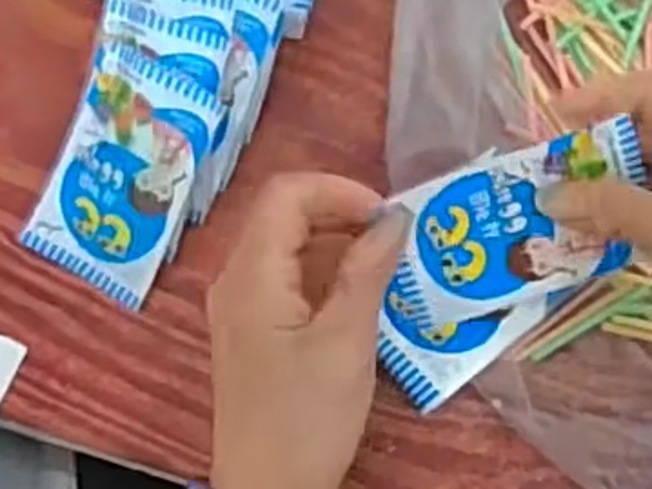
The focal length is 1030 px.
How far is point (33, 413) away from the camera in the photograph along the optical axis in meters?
0.485

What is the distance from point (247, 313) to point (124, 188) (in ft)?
0.417

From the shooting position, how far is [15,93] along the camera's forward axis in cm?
52.0

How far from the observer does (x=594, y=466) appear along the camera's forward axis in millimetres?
441

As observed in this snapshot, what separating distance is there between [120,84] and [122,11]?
0.121 ft

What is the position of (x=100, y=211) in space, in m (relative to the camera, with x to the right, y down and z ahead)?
(-0.102, -0.015, 0.484)

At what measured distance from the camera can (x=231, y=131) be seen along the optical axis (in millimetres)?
485

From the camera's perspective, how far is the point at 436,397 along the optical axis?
1.492ft

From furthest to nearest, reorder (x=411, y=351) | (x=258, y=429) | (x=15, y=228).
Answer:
(x=15, y=228), (x=411, y=351), (x=258, y=429)

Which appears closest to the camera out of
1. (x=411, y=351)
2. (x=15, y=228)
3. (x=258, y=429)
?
(x=258, y=429)

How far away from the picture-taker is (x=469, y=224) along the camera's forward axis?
1.318 feet

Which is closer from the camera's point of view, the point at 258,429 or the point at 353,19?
the point at 258,429

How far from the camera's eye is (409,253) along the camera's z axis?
40.8cm

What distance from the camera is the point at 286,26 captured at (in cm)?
48.3

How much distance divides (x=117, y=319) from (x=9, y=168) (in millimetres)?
94

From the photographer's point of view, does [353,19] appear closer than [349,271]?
No

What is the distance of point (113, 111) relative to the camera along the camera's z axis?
0.472 metres

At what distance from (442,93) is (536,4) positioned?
69 millimetres

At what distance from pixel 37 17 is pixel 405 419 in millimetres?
267

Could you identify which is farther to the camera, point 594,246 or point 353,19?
point 353,19

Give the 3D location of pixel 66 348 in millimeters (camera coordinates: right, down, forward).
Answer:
(-116, 47, 483)

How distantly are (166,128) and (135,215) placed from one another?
1.72 inches

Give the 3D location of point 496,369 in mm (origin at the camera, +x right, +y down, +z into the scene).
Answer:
(77, 57, 462)
